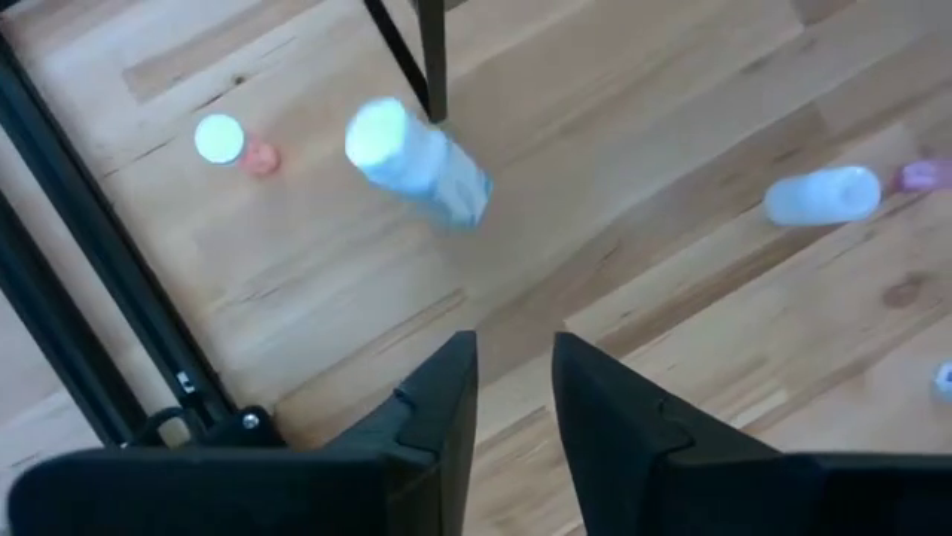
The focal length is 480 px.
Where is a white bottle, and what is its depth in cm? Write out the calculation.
Position in the image: (835, 195)
Edges: (819, 171), (825, 223)
Apparent size = √((825 − 819)² + (223 − 171)²) = 52 px
True size ≈ 3.3 cm
Depth = focal length × true size / apparent size = 480 × 3.3 / 52 = 30.5 cm
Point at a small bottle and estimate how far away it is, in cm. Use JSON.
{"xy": [226, 146], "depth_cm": 26.3}
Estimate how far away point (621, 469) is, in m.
0.07
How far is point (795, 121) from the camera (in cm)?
33.6
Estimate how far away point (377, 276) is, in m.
0.33
